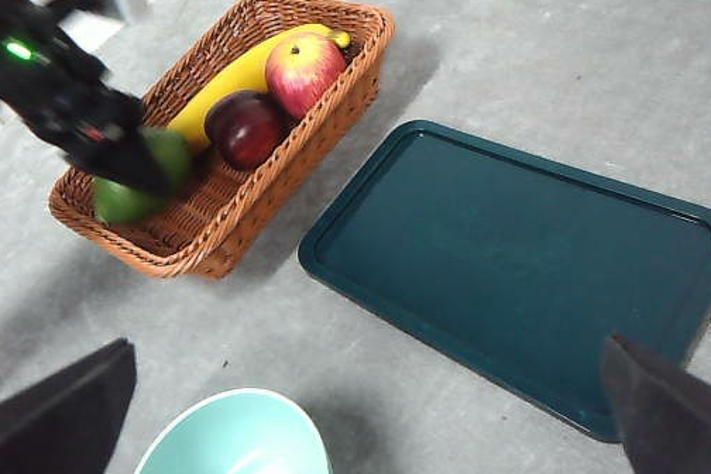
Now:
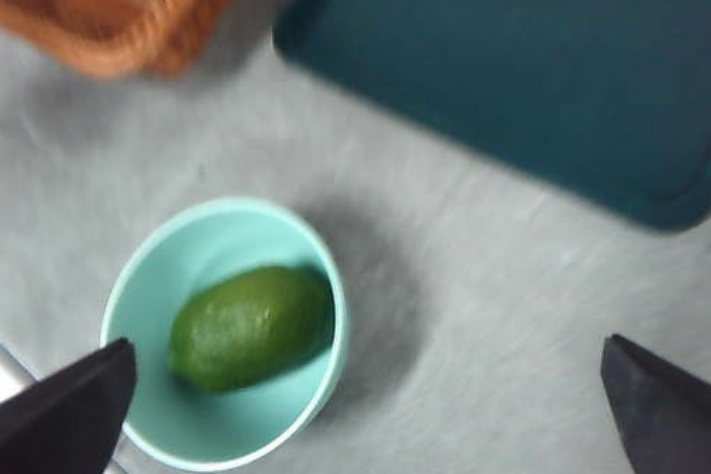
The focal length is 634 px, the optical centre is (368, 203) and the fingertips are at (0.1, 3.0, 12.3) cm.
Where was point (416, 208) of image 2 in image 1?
[405, 405]
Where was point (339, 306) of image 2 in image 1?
out of view
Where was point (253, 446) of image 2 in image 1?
out of view
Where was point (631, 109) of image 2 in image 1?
[584, 329]
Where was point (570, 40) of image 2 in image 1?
[537, 267]
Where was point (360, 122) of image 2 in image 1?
[363, 325]
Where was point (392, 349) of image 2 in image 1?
out of view
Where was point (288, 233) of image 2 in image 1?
[292, 421]
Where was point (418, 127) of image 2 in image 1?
[410, 333]
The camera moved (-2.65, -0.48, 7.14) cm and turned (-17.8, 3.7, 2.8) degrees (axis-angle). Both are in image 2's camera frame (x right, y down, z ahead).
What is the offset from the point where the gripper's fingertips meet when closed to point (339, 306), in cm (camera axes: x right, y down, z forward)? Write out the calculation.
Same point in image 1: out of view, so can't triangulate
Depth ≈ 28.1 cm
Right of the camera = (x - centre x) × depth / focal length = (339 - 368) × 28.1 / 634 = -1.3 cm
Down from the camera = (y - centre y) × depth / focal length = (306 - 203) × 28.1 / 634 = 4.6 cm
Offset = (right, down, depth) - fingertips = (-1.3, 4.6, 28.1) - (0.1, 3.0, 12.3) = (-1.4, 1.6, 15.8) cm
Would closing now pinch that exact spot? no
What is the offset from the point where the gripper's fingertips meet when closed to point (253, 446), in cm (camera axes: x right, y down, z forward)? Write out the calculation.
Same point in image 1: out of view, so can't triangulate
Depth ≈ 27.8 cm
Right of the camera = (x - centre x) × depth / focal length = (253 - 368) × 27.8 / 634 = -5.0 cm
Down from the camera = (y - centre y) × depth / focal length = (446 - 203) × 27.8 / 634 = 10.7 cm
Offset = (right, down, depth) - fingertips = (-5.0, 10.7, 27.8) - (0.1, 3.0, 12.3) = (-5.1, 7.7, 15.5) cm
Would closing now pinch that exact spot? no
